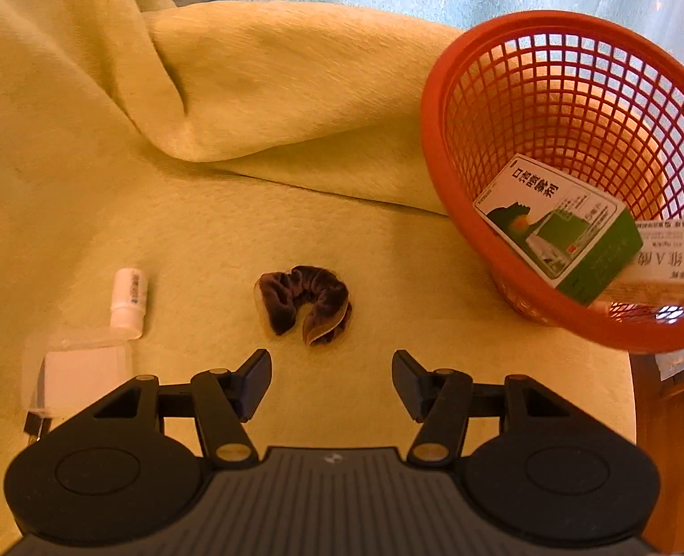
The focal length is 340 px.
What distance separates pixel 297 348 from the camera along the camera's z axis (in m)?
0.222

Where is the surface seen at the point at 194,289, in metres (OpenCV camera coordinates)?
(-0.108, 0.008, 0.235)

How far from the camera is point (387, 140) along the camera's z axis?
0.260 metres

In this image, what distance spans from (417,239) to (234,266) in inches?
6.03

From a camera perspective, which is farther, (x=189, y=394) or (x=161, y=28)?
(x=161, y=28)

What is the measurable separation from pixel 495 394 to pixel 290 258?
0.653 feet

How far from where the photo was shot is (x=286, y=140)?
262mm

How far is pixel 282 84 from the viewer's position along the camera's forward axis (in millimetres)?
232

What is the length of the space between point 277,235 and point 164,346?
0.125m

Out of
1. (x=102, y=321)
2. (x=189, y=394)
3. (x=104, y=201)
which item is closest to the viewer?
(x=189, y=394)

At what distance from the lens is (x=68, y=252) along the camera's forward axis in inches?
8.21

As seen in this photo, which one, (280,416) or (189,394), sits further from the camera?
(280,416)

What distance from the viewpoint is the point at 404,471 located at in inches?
2.22

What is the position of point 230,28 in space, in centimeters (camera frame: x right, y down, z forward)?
(-8.3, -18.8, 19.7)

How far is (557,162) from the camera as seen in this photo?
0.235 metres

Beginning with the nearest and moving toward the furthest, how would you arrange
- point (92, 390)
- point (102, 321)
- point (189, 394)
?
point (189, 394) → point (92, 390) → point (102, 321)

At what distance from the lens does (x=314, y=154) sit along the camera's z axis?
281 mm

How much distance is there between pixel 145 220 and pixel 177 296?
0.293 feet

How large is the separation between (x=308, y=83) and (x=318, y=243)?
128 millimetres

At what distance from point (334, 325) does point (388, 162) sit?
0.493 feet

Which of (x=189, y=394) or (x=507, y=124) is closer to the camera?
(x=189, y=394)

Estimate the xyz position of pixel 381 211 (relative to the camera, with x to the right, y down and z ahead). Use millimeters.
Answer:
(36, -59, 303)

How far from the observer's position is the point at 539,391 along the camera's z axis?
81 mm
